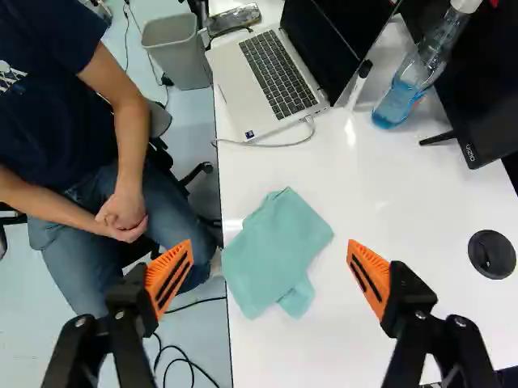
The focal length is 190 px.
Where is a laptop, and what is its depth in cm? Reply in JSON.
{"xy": [279, 76], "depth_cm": 48.4}
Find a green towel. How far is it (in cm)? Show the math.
Position in the image: (267, 260)
Edge pixels: (239, 305), (319, 216)
Size in pixels = sqrt((319 - 239)^2 + (305 - 216)^2) = 120 px
Real size ≈ 22.3 cm
Depth = focal length * real size / size in pixels = 190 * 22.3 / 120 = 35.3 cm
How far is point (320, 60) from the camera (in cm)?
44.3
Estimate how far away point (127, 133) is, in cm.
47.7
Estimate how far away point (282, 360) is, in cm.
33.7
